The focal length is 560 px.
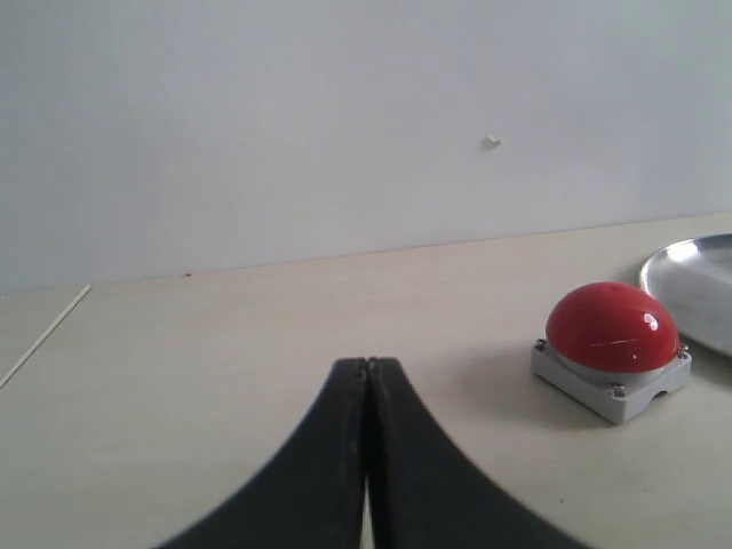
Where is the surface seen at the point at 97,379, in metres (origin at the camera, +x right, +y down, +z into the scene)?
(-0.248, 0.121, 0.530)

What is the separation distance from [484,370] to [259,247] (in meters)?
0.342

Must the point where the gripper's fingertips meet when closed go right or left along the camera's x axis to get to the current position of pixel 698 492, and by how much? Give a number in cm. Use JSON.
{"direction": "right", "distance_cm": 20.0}

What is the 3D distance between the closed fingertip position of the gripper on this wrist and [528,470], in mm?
296

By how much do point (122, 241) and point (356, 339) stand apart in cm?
34.0

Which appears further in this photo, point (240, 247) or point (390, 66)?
point (240, 247)

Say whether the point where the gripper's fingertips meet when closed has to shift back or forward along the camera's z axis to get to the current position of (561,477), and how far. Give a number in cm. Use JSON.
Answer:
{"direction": "forward", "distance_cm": 24.4}

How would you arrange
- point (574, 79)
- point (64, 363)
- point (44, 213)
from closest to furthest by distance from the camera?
point (64, 363) < point (574, 79) < point (44, 213)

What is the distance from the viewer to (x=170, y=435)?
44.7cm

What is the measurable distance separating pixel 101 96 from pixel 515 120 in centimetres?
45.4

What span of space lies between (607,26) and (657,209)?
0.768ft

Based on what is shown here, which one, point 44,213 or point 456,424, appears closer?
point 456,424

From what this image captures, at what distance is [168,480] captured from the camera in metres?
0.403

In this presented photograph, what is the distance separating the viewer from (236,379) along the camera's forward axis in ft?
1.655

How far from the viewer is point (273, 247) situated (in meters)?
0.704

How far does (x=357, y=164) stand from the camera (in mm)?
655

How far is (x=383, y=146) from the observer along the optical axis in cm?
64.6

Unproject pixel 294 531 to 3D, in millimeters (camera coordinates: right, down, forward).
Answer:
(-7, 30, 60)

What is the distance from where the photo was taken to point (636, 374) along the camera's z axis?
15.44 inches

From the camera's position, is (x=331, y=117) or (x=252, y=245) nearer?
(x=331, y=117)

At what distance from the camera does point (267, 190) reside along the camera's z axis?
667mm

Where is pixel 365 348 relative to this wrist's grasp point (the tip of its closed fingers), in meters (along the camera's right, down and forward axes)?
(-0.001, 0.060, 0.404)

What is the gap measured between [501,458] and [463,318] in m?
0.181

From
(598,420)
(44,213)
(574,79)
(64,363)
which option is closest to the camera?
(598,420)

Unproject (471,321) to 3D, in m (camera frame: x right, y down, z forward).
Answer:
(0.104, 0.070, 0.544)

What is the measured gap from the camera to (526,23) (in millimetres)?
588

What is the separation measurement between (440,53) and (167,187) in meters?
0.345
